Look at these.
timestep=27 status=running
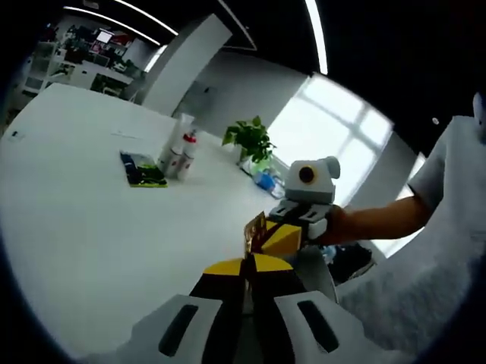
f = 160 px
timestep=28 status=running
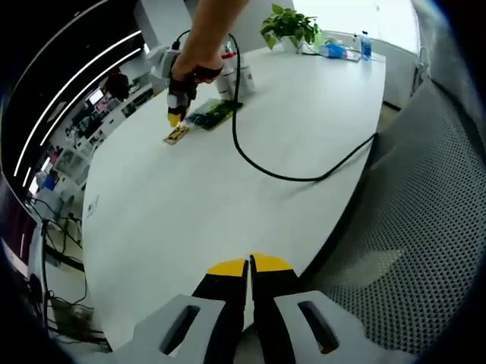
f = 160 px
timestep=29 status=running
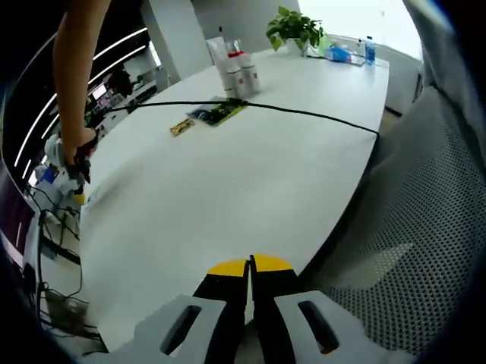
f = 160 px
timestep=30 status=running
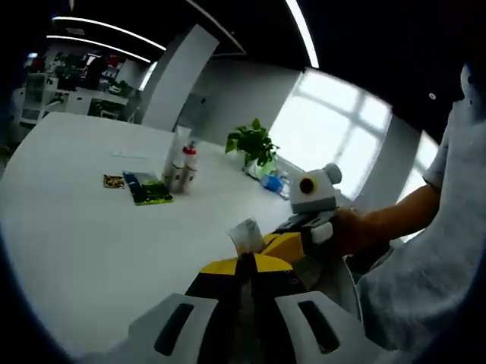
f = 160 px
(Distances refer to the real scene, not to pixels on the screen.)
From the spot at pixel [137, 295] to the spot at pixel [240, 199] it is 0.53 meters.
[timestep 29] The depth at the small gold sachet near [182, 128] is 0.36 meters.
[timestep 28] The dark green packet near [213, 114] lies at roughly 0.36 meters from the camera.
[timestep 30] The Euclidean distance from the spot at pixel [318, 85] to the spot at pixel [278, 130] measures 1.07 meters.
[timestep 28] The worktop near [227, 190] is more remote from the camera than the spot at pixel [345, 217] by 0.06 meters.
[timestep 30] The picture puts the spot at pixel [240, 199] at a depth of 0.65 meters.
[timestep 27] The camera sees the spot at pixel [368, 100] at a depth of 1.80 meters.
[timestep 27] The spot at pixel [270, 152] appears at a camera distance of 1.29 meters.
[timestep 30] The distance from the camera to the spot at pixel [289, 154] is 2.39 meters.
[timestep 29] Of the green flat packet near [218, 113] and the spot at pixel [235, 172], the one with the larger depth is the green flat packet near [218, 113].
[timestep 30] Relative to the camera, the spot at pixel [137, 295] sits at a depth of 0.14 meters.
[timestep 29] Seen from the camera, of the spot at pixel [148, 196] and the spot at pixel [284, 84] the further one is the spot at pixel [284, 84].
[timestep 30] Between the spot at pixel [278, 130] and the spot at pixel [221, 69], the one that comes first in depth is the spot at pixel [278, 130].
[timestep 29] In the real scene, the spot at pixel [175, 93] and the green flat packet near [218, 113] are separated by 0.51 meters, point to point.
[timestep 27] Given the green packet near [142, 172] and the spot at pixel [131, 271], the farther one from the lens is the green packet near [142, 172].
